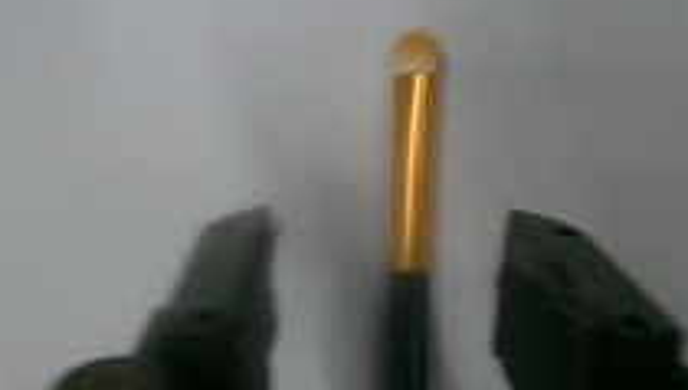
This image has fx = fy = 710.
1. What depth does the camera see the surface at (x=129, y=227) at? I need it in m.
0.136 m
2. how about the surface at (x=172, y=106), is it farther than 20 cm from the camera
no
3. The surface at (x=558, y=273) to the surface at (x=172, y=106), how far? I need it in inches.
3.2 in
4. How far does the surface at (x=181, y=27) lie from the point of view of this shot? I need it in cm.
13.6 cm
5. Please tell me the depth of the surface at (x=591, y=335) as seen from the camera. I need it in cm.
7.3 cm
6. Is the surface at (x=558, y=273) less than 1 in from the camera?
no
